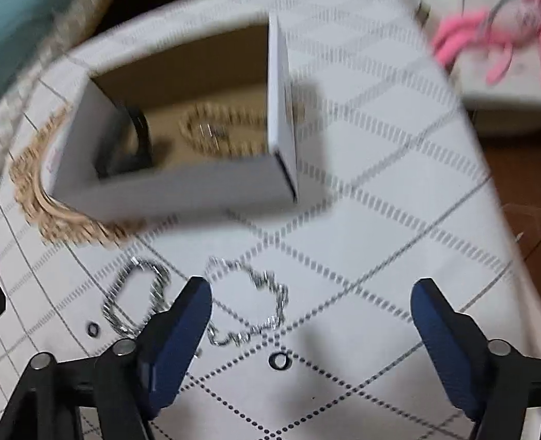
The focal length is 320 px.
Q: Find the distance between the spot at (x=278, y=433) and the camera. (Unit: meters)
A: About 0.178m
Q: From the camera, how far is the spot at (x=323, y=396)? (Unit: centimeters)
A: About 17.9cm
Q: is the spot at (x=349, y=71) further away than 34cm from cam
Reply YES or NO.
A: NO
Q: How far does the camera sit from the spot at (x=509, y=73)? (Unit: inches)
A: About 18.4in
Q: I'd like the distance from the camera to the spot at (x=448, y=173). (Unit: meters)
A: About 0.201m
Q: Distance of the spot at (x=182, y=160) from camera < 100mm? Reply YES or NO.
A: NO
